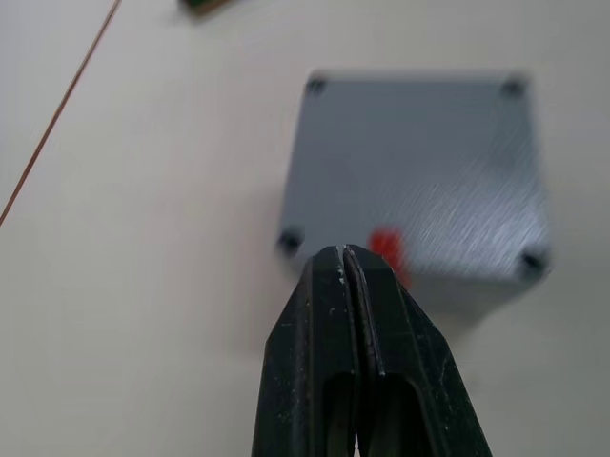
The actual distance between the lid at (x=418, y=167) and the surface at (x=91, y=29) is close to 24.4cm.
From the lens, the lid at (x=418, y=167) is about 11.3cm away.
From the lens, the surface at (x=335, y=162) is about 11.8cm away.
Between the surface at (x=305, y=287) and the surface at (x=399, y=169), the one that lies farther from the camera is the surface at (x=399, y=169).
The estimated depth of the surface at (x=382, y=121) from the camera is 12.0cm.
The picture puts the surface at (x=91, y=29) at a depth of 24.4cm.
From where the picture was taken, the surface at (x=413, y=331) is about 6.2cm away.
